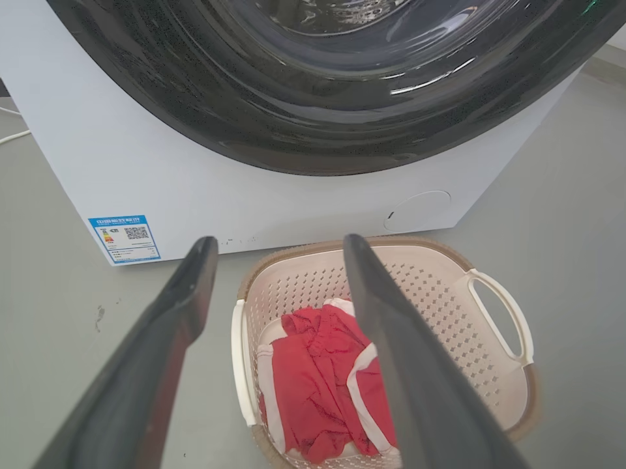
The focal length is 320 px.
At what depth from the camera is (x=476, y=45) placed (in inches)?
12.34

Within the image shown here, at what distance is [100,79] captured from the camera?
0.261m

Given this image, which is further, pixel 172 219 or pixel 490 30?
pixel 172 219

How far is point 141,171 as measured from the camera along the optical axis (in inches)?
13.79

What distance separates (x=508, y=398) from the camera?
0.353 m

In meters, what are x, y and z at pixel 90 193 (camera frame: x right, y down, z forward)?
(-0.262, -0.049, 0.356)

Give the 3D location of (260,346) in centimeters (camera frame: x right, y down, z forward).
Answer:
(-7.1, 15.1, 43.4)

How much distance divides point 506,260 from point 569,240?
17.1 cm

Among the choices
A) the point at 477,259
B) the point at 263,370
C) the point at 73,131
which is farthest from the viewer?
the point at 477,259

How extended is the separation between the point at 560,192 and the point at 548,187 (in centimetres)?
2.8

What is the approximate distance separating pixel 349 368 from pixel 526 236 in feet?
1.605

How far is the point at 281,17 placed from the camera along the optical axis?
299 millimetres

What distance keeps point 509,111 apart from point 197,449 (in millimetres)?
536

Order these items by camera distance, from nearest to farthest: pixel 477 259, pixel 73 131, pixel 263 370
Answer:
pixel 73 131, pixel 263 370, pixel 477 259

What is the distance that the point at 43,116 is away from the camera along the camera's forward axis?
272mm

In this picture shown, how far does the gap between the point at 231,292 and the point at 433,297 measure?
0.303m

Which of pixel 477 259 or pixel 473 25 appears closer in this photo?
pixel 473 25

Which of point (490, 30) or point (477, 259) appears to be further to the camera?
point (477, 259)

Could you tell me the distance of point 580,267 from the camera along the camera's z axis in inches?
25.30

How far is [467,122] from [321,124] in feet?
0.543

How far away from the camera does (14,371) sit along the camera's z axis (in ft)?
1.315

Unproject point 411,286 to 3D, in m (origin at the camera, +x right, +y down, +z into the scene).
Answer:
(0.141, 0.074, 0.474)

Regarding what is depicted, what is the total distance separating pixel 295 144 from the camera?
338 millimetres
